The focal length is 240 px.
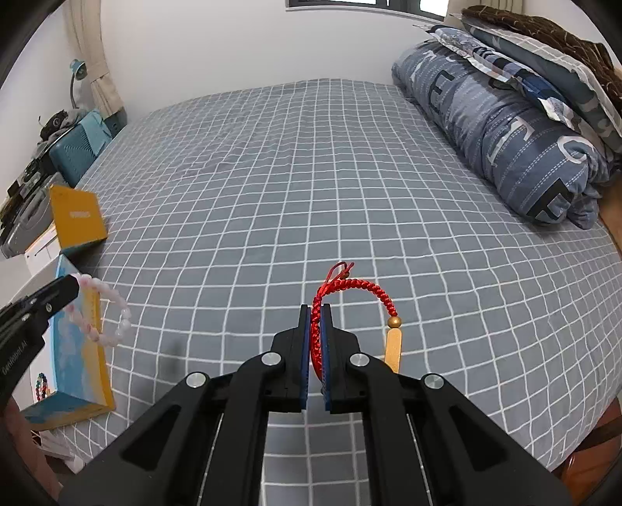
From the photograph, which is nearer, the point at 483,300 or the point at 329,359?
the point at 329,359

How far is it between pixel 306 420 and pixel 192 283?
24.9cm

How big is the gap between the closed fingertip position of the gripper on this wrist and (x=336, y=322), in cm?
16.3

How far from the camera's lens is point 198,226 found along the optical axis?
41.2 centimetres

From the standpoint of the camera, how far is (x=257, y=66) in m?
0.799

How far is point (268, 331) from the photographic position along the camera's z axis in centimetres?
27.8

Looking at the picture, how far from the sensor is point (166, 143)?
69.5cm

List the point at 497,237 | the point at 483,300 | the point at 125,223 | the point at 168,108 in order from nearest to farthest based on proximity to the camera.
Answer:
the point at 483,300
the point at 497,237
the point at 125,223
the point at 168,108

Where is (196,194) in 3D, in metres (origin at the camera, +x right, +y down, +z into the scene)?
(-0.274, -0.132, 0.481)

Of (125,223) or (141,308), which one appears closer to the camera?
(141,308)

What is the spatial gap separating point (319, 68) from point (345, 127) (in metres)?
0.455

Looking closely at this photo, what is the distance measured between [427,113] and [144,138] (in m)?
1.138

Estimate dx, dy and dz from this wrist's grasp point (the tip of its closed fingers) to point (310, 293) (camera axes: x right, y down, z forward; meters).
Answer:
(-0.010, 0.015, 0.182)

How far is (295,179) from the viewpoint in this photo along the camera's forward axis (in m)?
0.498

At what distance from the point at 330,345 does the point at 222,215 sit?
404 mm

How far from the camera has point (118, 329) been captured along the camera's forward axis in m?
0.267

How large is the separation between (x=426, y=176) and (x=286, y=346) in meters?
0.539

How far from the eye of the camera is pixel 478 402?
20.0cm

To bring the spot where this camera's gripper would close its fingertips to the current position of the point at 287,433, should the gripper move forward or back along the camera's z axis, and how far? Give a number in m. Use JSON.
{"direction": "forward", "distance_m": 0.073}

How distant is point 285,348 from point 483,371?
0.947 feet

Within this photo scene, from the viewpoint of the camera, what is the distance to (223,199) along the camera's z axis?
0.462m

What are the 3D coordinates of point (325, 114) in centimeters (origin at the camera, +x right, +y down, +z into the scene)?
(2.8, -47.1, 71.7)

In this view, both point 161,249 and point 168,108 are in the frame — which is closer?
point 161,249

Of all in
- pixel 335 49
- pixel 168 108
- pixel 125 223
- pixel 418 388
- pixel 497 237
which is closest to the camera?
pixel 418 388

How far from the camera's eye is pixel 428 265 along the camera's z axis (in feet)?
1.082

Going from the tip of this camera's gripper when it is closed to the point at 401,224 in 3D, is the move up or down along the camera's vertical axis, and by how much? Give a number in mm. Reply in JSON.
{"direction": "up", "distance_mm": 86}

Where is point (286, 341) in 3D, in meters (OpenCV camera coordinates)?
(-0.011, 0.033, 0.085)
